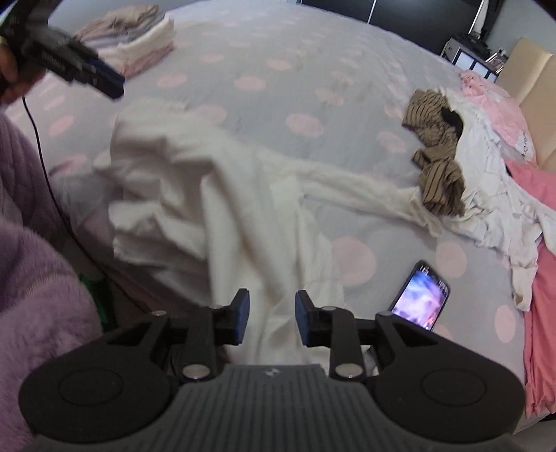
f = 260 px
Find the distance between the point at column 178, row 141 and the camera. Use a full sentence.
The point at column 178, row 141 has a depth from the camera of 22.8 centimeters.
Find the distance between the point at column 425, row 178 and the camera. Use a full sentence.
The point at column 425, row 178 has a depth from the camera of 36.8 centimeters.
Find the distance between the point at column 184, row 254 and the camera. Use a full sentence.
The point at column 184, row 254 has a depth from the camera of 27.5 centimeters.
